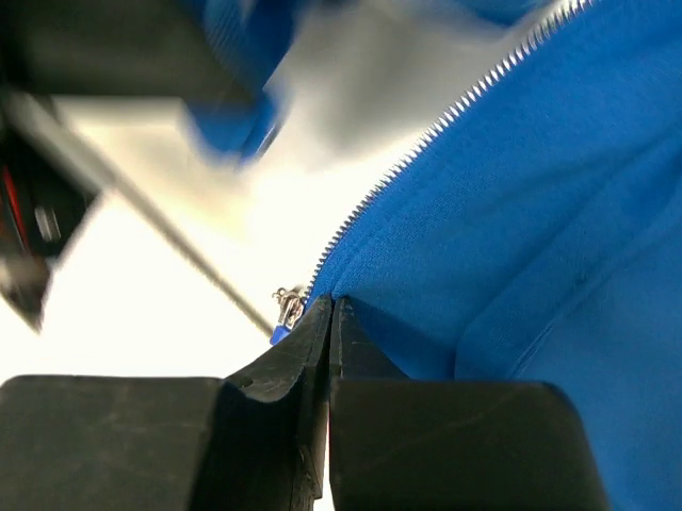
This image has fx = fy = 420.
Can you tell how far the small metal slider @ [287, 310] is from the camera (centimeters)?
26.4 cm.
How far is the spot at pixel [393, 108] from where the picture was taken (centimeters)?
22.7 cm.
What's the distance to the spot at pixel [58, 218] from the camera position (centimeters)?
30.1 cm.
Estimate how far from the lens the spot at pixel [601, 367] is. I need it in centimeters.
18.4 cm.
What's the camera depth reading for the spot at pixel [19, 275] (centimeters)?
31.3 cm.
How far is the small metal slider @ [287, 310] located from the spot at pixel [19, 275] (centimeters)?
21.2 cm.
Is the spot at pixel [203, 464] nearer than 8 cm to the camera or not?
Yes.
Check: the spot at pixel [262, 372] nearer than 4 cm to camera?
No.
